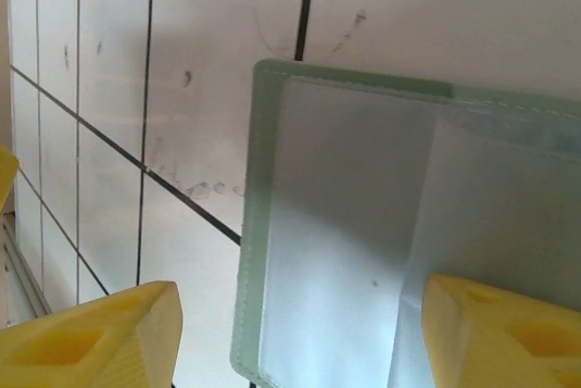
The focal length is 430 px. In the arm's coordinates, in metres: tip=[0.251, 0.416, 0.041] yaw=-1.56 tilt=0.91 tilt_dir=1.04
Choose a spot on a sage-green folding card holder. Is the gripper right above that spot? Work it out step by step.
Sage-green folding card holder: pixel (387, 182)
Spot straight below the gripper: (376, 271)
Offset right in the picture ≈ 0.004 m
Offset up in the picture ≈ 0.024 m
Picture right, in the arm's axes = (cos(yaw), sin(yaw)) = (cos(-1.56), sin(-1.56)) = (0.011, -1.000)
Picture up, in the arm's axes = (-sin(yaw), cos(yaw)) = (1.000, 0.011)
Move = offset right × picture right + offset up × picture up = 0.004 × (0.011, -1.000) + 0.024 × (1.000, 0.011) = (0.024, -0.004) m
New position = tip + move = (0.251, 0.416) + (0.024, -0.004) = (0.275, 0.412) m
Length of the move = √(0.024² + (-0.004)²) = 0.024 m
Lined up (within 0.02 m)? 0.024 ≥ 0.02, so no
